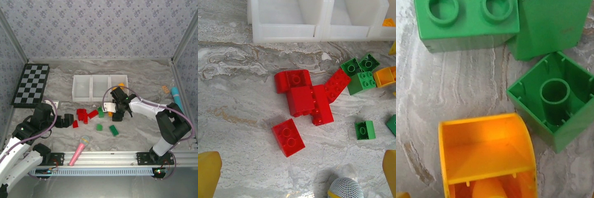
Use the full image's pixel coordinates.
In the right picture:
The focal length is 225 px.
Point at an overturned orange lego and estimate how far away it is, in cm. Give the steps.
Location: (488, 174)
Edges: (443, 189), (537, 182)
Apparent span = sqrt((537 - 443)^2 + (189 - 182)^2) = 94 px
Real span ≈ 3.1 cm
Depth = focal length * real span / apparent span = 225 * 3.1 / 94 = 7.4 cm
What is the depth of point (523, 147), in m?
0.08
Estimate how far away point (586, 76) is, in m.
0.10
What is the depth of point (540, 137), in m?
0.12
